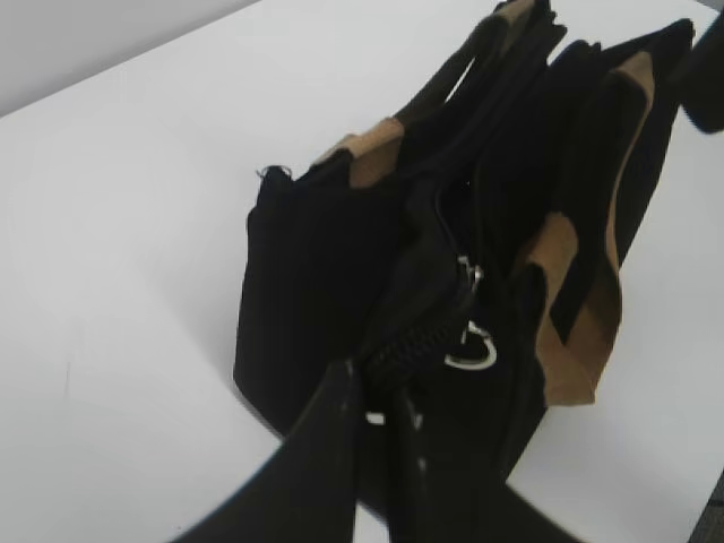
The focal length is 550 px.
depth from camera for the point at <235, 355>
Answer in centimetres. Digits only.

33.3

Tell me the depth offset from the point at <208, 178> to the point at <414, 59>. Answer in centimetres. Digits only.

11.1

Depth reading at the point at <170, 493> in centimetres? Digits only.

31.0

